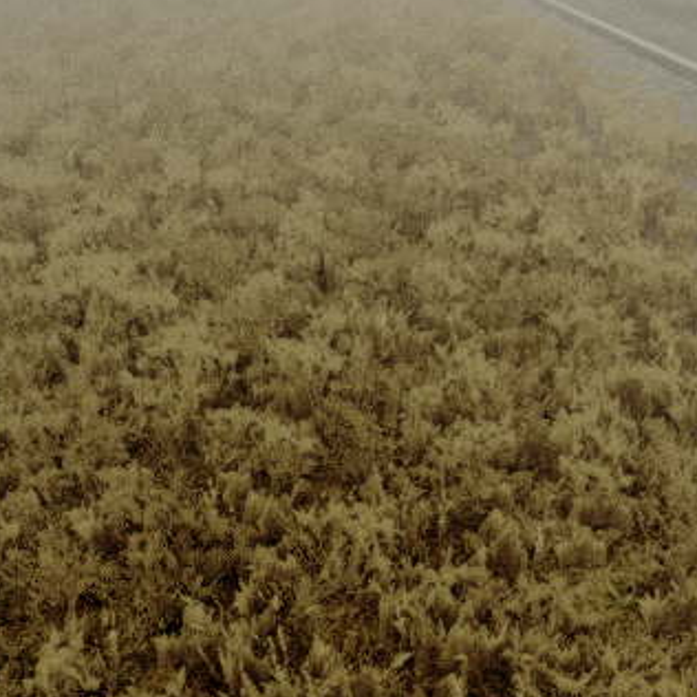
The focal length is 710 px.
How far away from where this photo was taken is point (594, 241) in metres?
7.01

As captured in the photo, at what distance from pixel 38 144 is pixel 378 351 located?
6.82 m

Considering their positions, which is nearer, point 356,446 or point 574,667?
point 574,667

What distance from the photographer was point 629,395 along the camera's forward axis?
550cm

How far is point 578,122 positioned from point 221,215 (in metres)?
5.43

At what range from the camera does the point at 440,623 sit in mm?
3652

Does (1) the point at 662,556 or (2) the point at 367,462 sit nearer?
(1) the point at 662,556

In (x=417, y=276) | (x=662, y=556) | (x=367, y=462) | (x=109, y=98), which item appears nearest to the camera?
(x=662, y=556)

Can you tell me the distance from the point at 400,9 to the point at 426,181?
29.4 feet

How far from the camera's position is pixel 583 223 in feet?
22.7

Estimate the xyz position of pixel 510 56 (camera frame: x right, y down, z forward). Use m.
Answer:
(2.71, -5.07, 12.28)

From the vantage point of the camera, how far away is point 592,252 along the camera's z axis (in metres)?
6.79

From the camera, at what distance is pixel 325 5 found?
52.3ft

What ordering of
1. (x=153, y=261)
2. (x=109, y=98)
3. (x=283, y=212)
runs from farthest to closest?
(x=109, y=98)
(x=283, y=212)
(x=153, y=261)

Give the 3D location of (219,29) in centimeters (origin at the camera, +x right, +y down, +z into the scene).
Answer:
(-287, -703, 1480)

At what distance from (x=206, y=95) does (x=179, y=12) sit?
7277 millimetres

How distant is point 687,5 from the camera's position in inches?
576

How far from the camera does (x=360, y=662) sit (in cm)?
386

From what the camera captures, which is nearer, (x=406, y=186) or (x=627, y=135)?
(x=406, y=186)

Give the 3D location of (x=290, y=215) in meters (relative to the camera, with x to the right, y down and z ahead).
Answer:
(-0.65, -1.44, 7.38)

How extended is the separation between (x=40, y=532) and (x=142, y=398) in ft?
3.65

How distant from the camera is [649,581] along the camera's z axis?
14.2ft

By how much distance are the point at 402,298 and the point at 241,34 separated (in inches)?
393
